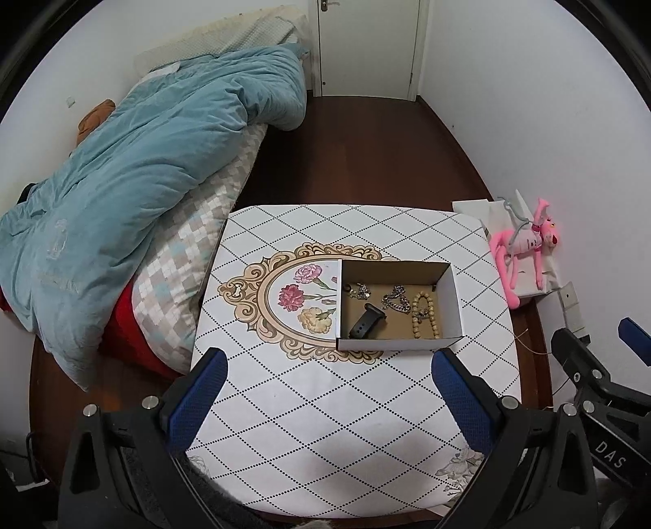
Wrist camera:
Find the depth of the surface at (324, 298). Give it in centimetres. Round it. ~41 centimetres.
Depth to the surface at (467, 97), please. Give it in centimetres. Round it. ~103 centimetres.
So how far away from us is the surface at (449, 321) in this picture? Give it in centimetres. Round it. ~35 centimetres.
